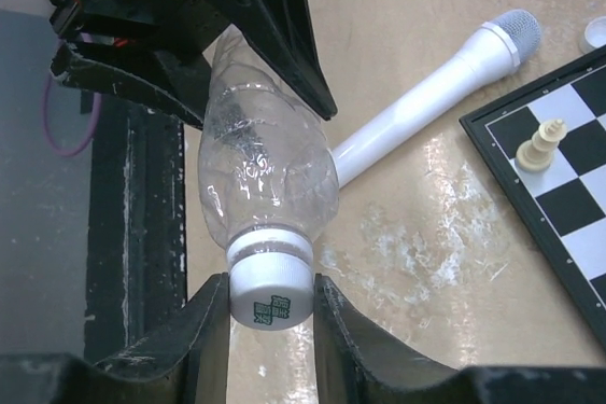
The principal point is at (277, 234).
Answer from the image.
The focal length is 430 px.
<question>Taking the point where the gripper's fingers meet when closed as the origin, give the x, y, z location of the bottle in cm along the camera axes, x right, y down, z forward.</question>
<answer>(-0.3, -4.4, 0.9)</answer>
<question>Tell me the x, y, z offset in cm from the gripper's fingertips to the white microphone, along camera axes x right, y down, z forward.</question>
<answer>(18.1, -17.1, 18.3)</answer>
